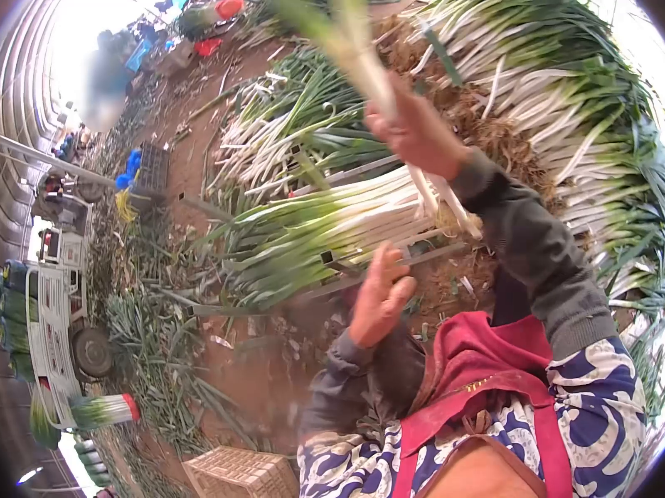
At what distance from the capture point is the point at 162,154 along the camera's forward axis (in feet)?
4.681

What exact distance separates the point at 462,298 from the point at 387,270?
0.526 metres

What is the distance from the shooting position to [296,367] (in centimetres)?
92.2

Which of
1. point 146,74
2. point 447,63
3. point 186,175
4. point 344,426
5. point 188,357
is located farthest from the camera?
point 146,74

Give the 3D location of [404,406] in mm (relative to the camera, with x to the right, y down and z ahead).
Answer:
(133, 292, 393)

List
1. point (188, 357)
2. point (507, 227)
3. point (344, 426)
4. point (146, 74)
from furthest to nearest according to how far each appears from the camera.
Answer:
point (146, 74), point (188, 357), point (344, 426), point (507, 227)

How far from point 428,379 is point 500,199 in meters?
0.387

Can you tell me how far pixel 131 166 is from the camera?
3.970 feet

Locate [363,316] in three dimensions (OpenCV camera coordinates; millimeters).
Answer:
(42, 90, 334)

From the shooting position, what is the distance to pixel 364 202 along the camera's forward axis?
2.318 feet

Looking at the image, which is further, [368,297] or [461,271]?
[461,271]

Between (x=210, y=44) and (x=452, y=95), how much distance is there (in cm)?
232.2

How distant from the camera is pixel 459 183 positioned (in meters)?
0.229

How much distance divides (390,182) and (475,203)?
52.0cm

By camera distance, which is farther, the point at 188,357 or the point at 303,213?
the point at 188,357

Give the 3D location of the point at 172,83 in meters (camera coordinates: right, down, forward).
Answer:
(-1.573, -1.622, 1.733)

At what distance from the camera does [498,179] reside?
20.6 cm

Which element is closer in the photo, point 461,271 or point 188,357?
point 461,271

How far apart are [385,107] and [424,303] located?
2.307 ft

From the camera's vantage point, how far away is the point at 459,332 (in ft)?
1.730

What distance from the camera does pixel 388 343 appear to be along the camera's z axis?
41.0cm

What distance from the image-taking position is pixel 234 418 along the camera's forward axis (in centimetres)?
98.7

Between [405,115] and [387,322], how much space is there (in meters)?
0.248
